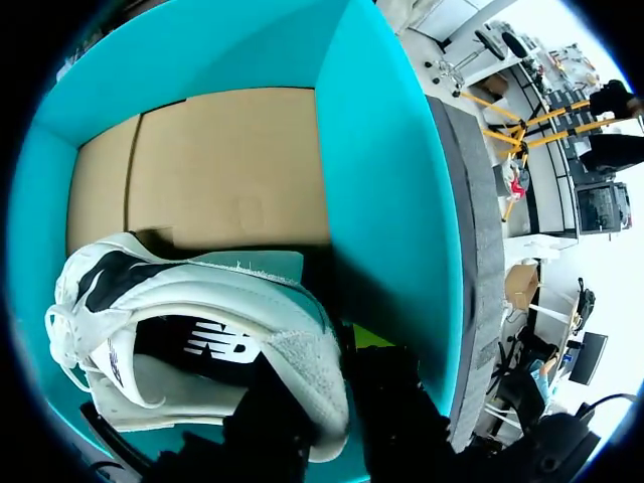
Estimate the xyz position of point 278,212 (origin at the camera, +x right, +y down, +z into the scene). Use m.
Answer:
(-0.051, -0.030, 0.174)

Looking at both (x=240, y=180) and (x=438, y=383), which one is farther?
(x=240, y=180)

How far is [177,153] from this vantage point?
0.471ft

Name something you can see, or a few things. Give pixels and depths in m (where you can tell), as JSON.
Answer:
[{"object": "white logo", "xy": [218, 345]}, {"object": "shoe", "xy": [299, 365], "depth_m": 0.063}]

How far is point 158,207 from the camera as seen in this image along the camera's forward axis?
14.0 centimetres

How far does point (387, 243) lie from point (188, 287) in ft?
0.296

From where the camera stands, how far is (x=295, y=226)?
0.178 metres

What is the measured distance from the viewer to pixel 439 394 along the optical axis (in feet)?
0.229

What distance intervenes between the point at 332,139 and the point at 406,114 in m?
0.096

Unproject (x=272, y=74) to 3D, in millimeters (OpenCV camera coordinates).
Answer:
(-66, -172, 151)

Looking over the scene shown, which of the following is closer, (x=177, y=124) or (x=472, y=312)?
(x=177, y=124)

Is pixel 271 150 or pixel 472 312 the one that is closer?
pixel 271 150

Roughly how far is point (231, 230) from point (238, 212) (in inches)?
0.65

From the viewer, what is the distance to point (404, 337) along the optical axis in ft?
0.312

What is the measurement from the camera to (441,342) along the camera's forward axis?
71 millimetres

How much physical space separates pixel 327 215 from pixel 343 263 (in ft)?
0.156

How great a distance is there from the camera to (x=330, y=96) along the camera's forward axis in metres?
0.145

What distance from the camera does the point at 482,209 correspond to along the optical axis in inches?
10.42
